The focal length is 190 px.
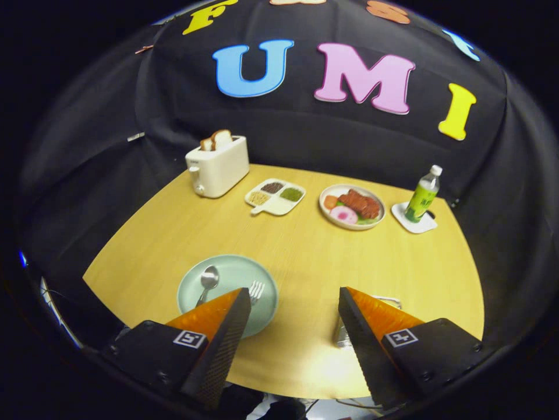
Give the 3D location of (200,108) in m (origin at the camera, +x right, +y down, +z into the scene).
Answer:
(-0.369, -0.527, 0.695)

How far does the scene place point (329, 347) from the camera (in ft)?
0.76

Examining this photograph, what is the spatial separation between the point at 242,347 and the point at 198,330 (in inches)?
9.72

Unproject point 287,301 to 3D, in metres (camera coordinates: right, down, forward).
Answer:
(0.011, 0.197, 0.320)

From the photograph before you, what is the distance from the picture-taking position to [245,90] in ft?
1.99

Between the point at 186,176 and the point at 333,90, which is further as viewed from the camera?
the point at 186,176

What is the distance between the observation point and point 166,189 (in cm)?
69.0

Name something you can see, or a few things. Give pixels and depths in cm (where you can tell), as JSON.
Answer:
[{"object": "green plate", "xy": [232, 272], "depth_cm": 37.5}, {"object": "tabletop", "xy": [299, 256], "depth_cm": 41.5}, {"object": "spoon", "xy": [207, 280], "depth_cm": 35.2}, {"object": "wire cutlery holder", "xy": [385, 301]}]

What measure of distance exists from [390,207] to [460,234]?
28.9cm

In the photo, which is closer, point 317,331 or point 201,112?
point 317,331

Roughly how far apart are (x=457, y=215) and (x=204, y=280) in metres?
1.18

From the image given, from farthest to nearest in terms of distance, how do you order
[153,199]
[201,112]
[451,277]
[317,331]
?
[201,112] > [153,199] > [451,277] > [317,331]

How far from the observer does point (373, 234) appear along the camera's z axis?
0.46 metres

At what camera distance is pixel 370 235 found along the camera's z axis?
459 mm

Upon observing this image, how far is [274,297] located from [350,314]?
0.798 ft

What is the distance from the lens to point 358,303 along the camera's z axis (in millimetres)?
108

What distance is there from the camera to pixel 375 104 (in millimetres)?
528

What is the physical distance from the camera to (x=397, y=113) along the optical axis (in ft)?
1.71
